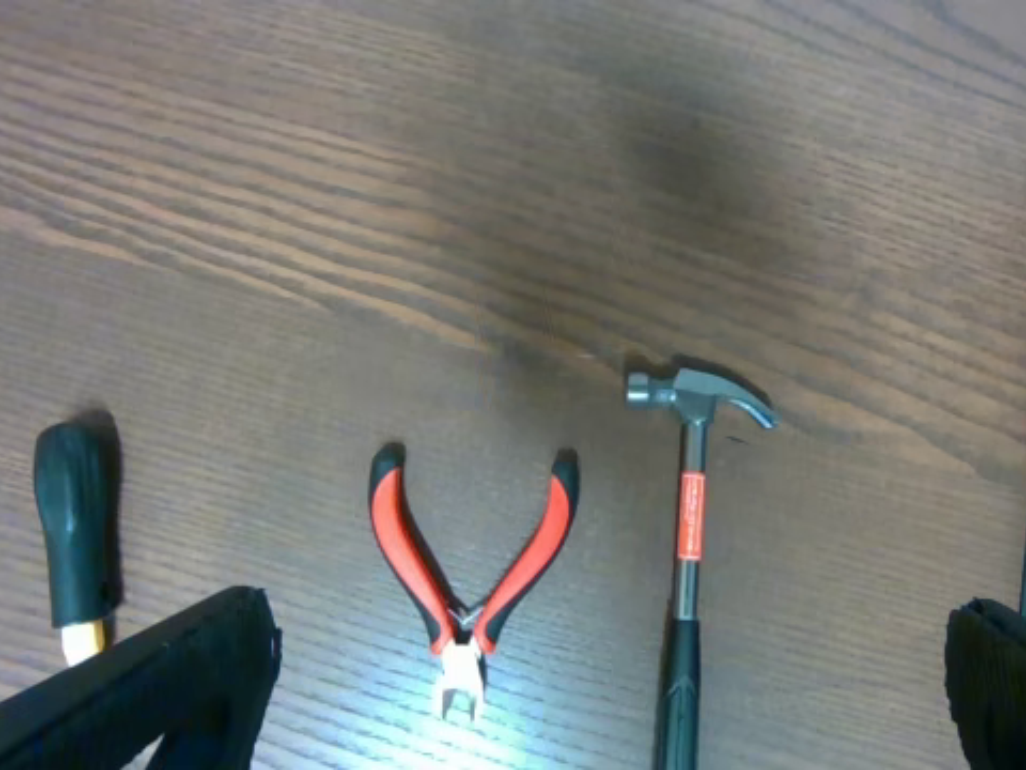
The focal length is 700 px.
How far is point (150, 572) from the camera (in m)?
0.273
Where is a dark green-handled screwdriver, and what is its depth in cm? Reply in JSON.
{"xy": [78, 448], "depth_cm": 26.4}
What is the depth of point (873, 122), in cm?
34.0
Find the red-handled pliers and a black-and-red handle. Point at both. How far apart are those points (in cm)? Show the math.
Red-handled pliers: at (462, 627), depth ≈ 27.6 cm
Black-and-red handle: at (533, 563), depth ≈ 27.9 cm
Difference across the image ≈ 3.8 cm
Depth difference = 27.9 - 27.6 = 0.3 cm
Straight-line distance = √(difference across the image² + depth difference²) = √(3.8² + 0.3²) = 3.8 cm
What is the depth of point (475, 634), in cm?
27.2
